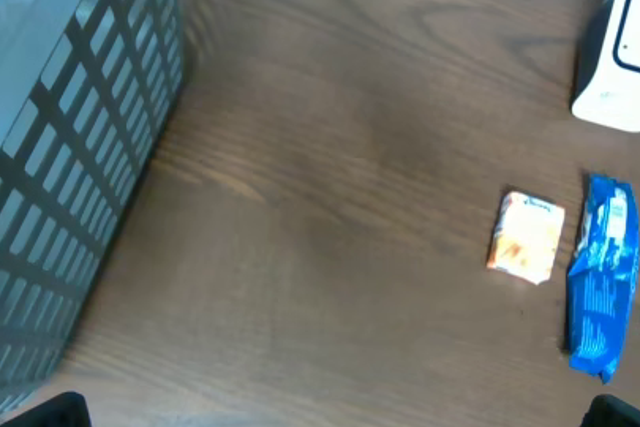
The length of the blue packet is about 18.2 cm.
